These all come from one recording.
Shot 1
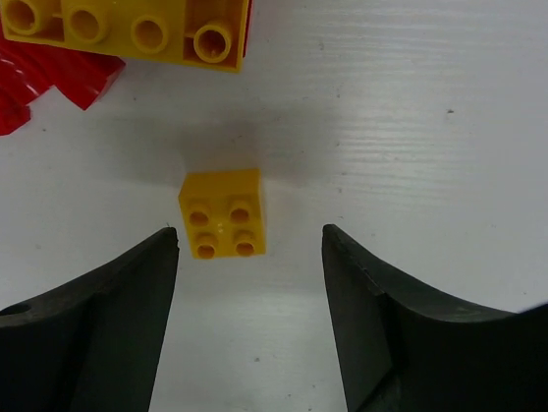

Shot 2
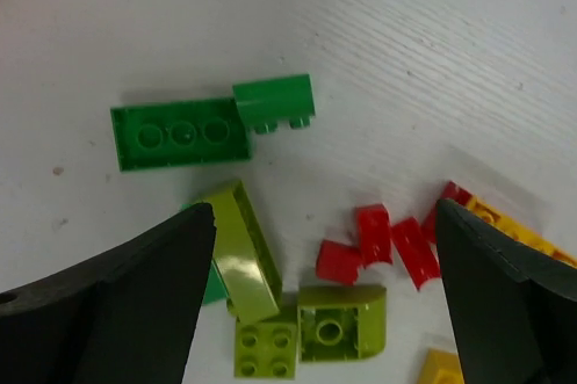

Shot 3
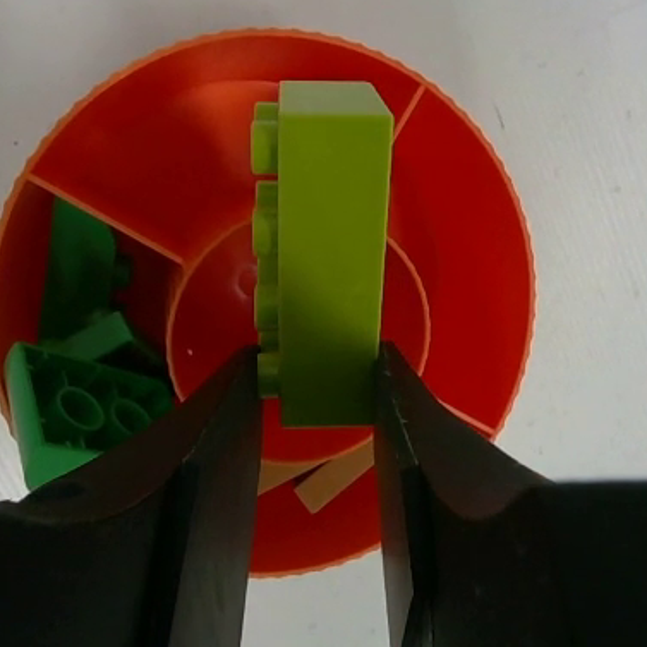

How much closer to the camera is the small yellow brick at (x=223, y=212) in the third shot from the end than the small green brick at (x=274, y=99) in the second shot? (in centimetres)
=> 3.5 cm.
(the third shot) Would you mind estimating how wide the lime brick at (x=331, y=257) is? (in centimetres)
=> Roughly 2.3 cm.
